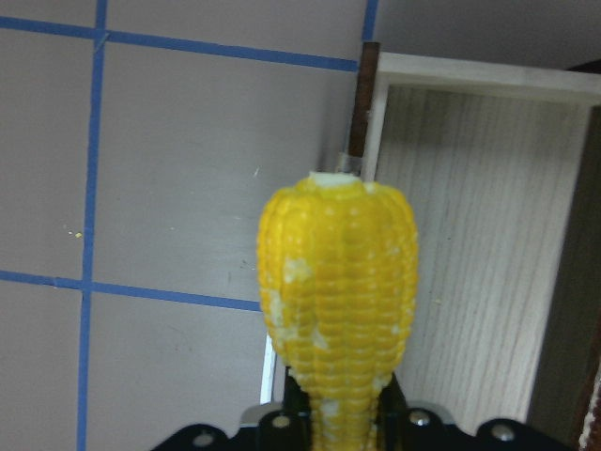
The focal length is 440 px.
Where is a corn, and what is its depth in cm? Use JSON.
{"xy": [338, 301], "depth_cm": 11.9}
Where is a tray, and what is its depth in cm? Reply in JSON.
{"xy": [479, 255], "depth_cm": 32.3}
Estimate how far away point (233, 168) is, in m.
0.419
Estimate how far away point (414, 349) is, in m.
0.346
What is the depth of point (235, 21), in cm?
39.6
